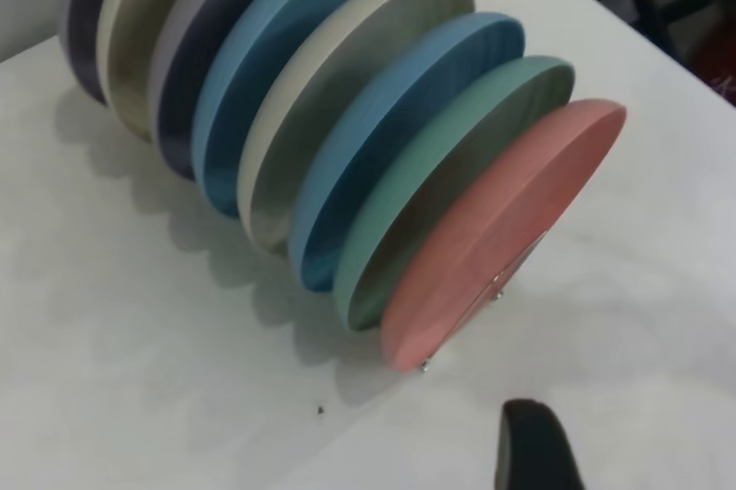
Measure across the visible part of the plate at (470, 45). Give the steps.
Actual size ≈ 16.5 cm
Edge pixels: (290, 259), (491, 12)
Apparent size = √((491 − 290)² + (259 − 12)²) = 318 px
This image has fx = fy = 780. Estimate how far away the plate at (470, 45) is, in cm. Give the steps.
Distance = focal length × actual size / apparent size = 780 × 16.5 / 318 = 40.5 cm
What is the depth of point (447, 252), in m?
0.372
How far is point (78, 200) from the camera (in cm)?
51.3
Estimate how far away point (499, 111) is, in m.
0.378
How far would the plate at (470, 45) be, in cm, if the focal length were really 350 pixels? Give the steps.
Distance = focal length × actual size / apparent size = 350 × 16.5 / 318 = 18.2 cm
